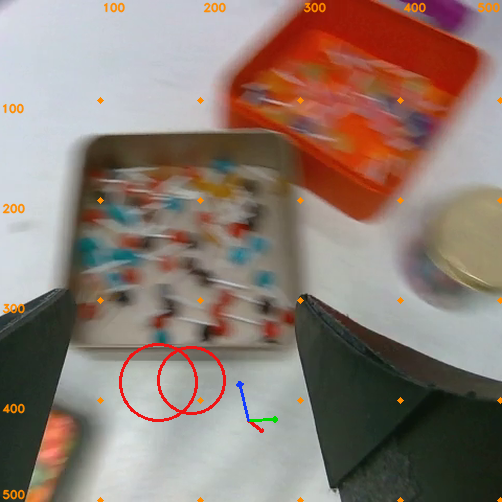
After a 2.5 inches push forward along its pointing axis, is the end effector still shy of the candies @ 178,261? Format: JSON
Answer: {"result": true}
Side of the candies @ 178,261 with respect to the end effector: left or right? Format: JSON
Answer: {"result": "left"}
